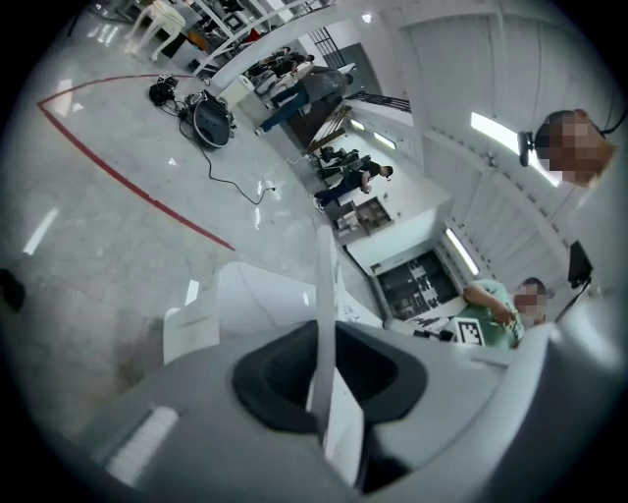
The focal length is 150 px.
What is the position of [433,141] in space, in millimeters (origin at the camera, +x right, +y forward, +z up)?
(2129, 1992, 2030)

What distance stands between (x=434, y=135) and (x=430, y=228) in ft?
7.138

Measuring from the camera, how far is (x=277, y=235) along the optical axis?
3.648ft

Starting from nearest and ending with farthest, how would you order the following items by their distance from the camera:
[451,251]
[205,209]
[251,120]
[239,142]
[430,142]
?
[205,209] < [239,142] < [251,120] < [430,142] < [451,251]

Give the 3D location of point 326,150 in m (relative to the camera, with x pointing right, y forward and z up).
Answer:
(0.223, 4.260, 3.210)

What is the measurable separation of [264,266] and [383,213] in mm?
2960

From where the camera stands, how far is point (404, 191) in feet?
10.066

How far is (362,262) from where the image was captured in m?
3.917

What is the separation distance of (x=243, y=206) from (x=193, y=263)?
532mm

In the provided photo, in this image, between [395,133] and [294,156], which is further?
[395,133]

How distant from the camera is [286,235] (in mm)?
1243

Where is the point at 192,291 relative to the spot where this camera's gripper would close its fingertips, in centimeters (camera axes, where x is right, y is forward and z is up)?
(-45.5, 31.1, -9.1)

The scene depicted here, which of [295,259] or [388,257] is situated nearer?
[295,259]

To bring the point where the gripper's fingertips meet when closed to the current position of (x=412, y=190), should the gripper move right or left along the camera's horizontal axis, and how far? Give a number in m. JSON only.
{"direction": "right", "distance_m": 2.161}

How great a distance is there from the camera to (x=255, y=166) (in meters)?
1.242

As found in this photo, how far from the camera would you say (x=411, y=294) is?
413.9 centimetres

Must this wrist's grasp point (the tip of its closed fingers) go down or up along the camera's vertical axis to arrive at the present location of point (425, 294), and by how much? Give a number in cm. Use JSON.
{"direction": "down", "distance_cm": 130.5}

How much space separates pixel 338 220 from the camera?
139.00 inches

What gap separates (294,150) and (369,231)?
7.000 ft

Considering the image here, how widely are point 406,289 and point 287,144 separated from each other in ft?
16.236

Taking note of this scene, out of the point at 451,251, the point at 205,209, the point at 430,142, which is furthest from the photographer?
the point at 451,251

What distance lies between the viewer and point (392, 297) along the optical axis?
14.391 ft

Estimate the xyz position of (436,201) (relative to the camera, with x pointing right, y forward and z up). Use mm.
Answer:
(2528, 2647, 1050)

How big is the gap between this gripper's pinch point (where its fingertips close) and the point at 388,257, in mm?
4342

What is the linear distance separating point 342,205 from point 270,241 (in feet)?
8.614

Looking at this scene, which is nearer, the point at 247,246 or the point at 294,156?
the point at 247,246

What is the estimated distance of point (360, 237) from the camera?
10.229ft
